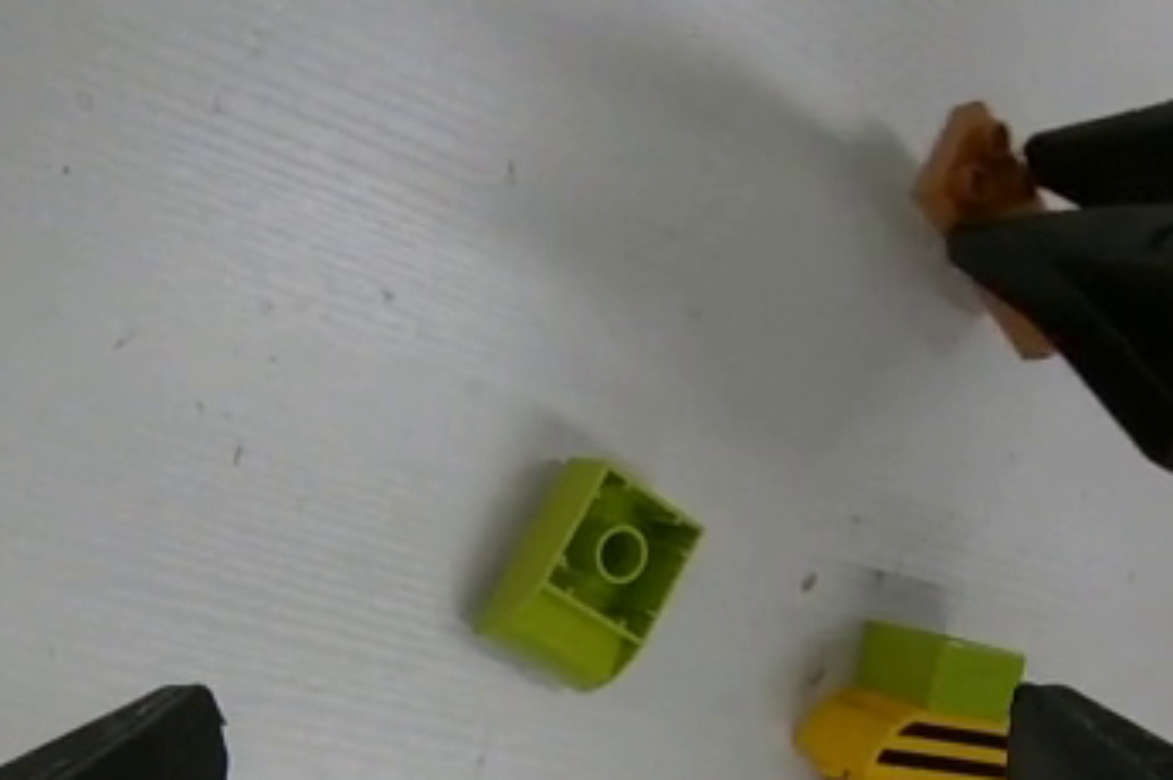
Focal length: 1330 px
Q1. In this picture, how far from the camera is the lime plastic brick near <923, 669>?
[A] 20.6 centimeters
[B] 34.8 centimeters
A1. B

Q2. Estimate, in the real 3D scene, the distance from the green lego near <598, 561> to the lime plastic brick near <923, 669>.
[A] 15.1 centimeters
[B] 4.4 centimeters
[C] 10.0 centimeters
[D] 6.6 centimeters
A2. C

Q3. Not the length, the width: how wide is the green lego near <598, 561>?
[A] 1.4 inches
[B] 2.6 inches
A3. A

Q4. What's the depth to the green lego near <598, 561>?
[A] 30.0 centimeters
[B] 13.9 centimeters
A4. A

